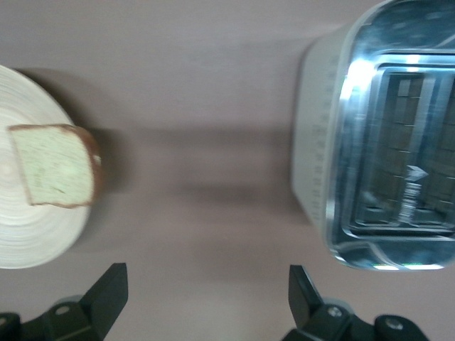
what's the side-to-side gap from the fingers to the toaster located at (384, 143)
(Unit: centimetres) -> right by 15.1cm
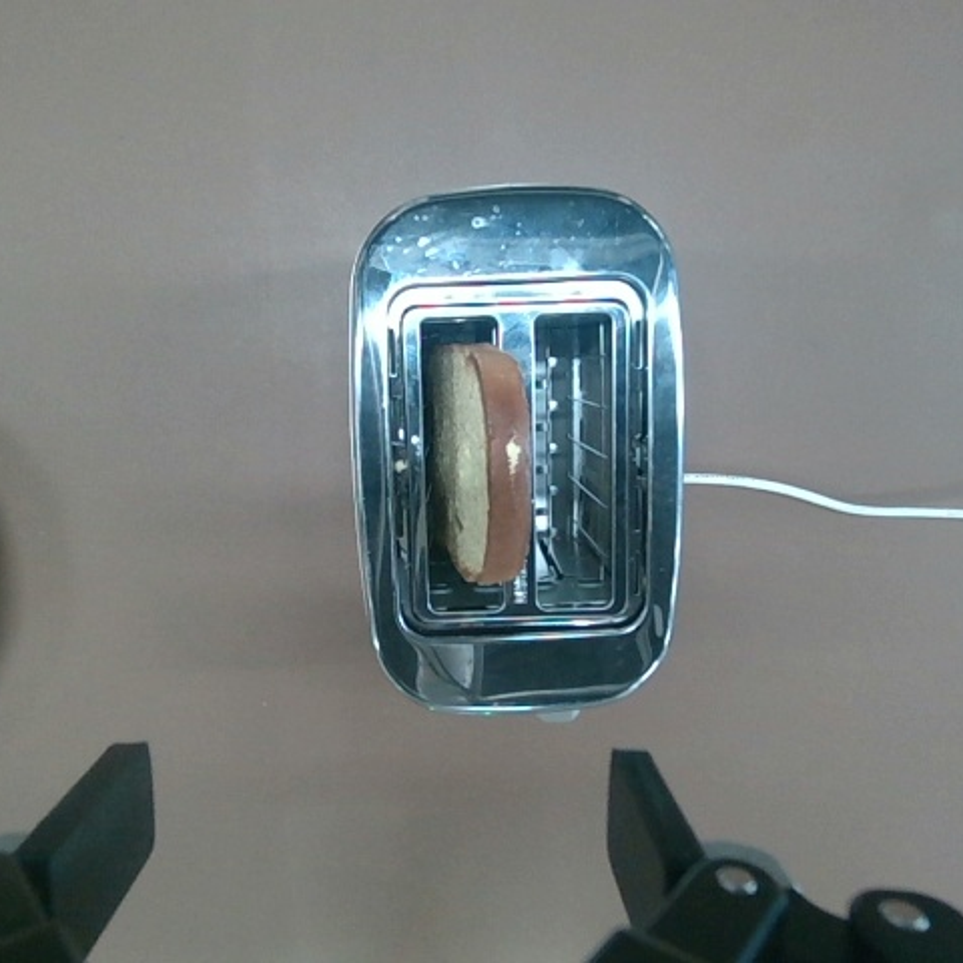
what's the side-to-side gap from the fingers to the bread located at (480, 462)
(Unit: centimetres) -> right by 2.9cm
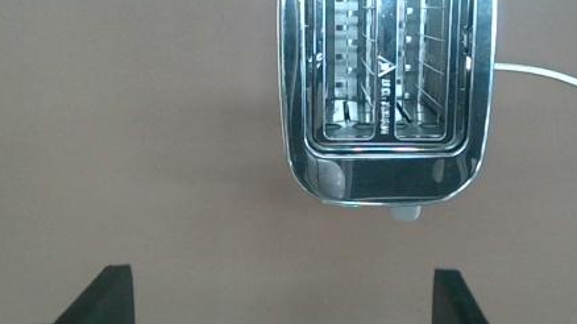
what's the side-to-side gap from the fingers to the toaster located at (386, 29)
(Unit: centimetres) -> right by 5.9cm
